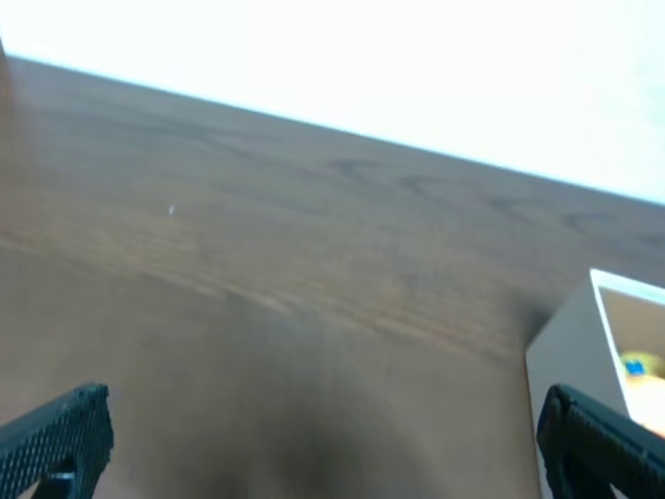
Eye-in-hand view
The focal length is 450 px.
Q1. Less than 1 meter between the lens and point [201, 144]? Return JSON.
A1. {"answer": true}

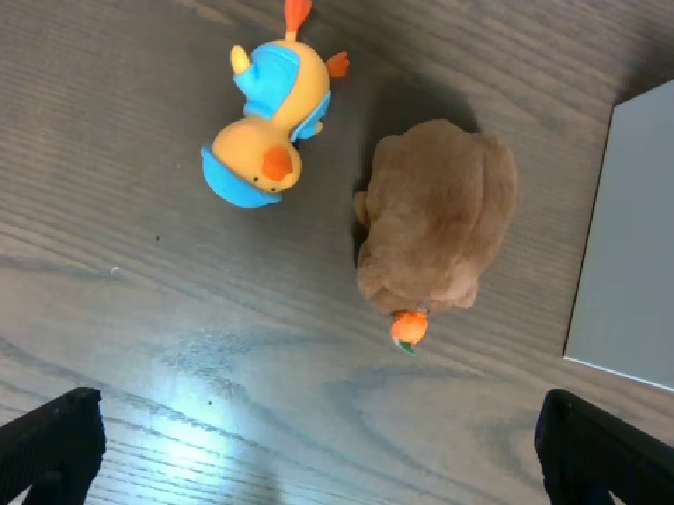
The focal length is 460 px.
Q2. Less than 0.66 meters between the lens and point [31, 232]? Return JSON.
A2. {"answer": true}

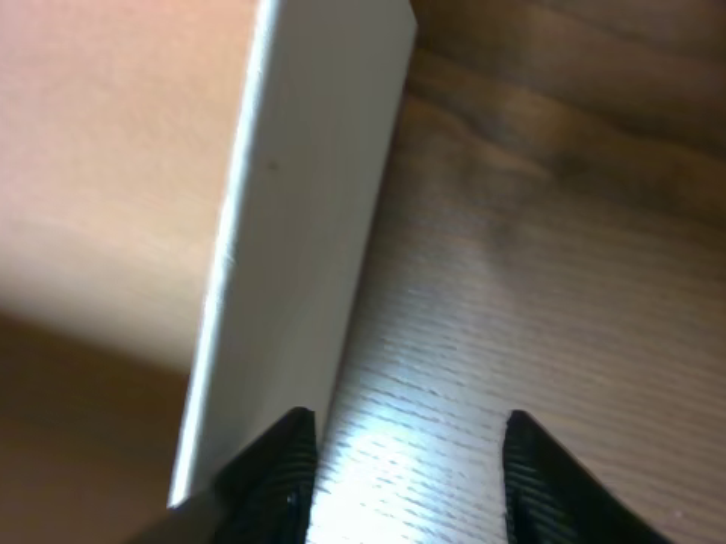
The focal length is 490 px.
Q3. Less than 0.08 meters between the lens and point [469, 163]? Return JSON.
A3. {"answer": false}

